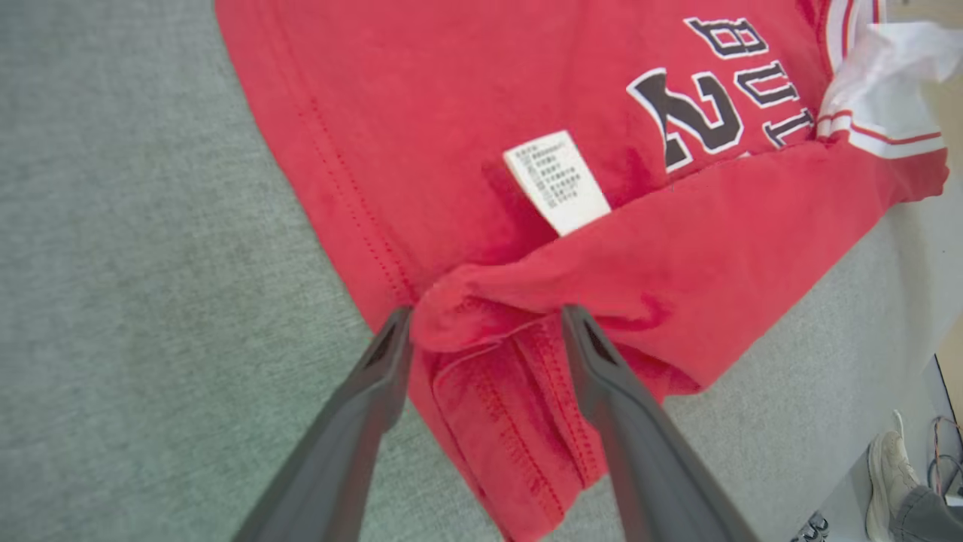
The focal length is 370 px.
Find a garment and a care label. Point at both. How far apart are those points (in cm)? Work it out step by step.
Garment: at (399, 87), depth ≈ 12.1 cm
Care label: at (546, 162), depth ≈ 11.6 cm
Offset in the image plane ≈ 5.4 cm
Depth offset = 12.1 − 11.6 = 0.5 cm
Total distance = √(offset in the image plane² + depth offset²) = √(5.4² + 0.5²) = 5.4 cm
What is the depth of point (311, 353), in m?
0.101
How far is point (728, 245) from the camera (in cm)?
15.4
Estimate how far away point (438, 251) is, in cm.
11.5
